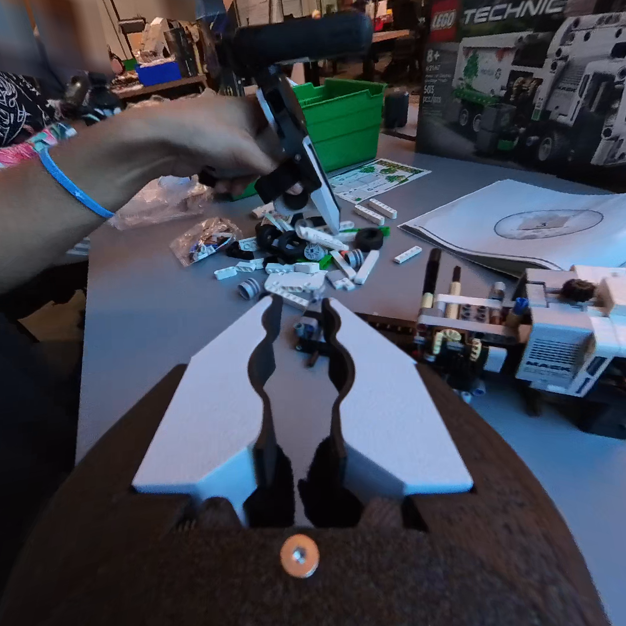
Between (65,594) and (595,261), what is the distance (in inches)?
13.78

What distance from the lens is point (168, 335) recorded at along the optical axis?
0.956ft

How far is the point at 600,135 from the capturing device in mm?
386

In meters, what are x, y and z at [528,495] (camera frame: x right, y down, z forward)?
(0.041, 0.035, 0.060)

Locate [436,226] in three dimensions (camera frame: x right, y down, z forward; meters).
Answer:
(0.135, -0.095, 0.368)

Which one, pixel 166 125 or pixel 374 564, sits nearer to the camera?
pixel 374 564

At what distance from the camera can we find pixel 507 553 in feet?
0.169

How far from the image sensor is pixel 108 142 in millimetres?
278

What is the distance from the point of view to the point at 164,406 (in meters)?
0.079

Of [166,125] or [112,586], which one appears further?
[166,125]

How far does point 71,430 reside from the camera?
23.7 centimetres

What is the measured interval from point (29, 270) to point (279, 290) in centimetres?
24.2

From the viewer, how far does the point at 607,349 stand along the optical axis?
0.148 meters

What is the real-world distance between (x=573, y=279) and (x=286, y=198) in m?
0.260

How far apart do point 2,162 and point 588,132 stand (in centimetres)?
105.2

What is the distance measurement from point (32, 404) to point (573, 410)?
36.0cm

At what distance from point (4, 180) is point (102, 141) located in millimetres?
91

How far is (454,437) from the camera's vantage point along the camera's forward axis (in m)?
0.072

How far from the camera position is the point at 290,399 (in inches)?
8.77

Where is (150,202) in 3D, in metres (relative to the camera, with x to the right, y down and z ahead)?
(-0.248, -0.166, 0.496)
